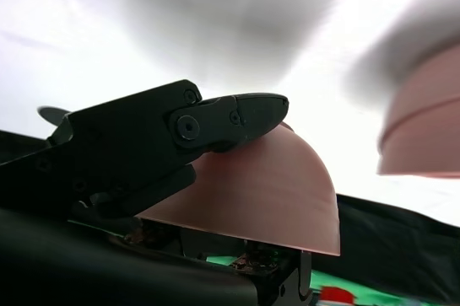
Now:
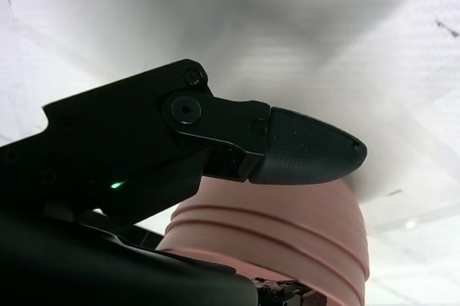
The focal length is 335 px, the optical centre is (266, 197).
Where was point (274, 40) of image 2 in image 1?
out of view
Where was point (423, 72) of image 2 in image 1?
out of view
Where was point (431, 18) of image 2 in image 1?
out of view
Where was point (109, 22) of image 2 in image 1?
out of view
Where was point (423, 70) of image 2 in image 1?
out of view
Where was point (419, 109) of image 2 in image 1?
out of view
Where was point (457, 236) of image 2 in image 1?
out of view
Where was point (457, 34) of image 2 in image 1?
out of view
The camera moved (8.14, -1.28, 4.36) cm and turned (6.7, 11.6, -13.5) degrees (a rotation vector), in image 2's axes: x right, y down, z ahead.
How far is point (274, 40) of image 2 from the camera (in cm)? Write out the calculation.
In image 1: out of view, so can't triangulate
Depth: about 14.1 cm
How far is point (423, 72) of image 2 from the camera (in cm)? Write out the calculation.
In image 1: out of view, so can't triangulate
Depth: about 13.5 cm
